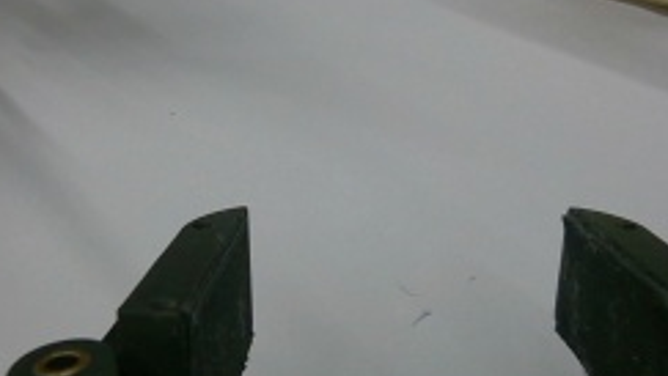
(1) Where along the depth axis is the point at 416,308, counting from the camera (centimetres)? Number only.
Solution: 15.8
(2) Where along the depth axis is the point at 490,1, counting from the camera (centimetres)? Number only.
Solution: 27.0
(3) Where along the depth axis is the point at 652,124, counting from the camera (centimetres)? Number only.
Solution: 20.2
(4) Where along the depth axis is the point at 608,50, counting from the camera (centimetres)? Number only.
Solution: 23.6
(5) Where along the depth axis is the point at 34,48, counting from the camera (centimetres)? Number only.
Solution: 27.3
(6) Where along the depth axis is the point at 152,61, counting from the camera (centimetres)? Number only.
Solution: 25.7
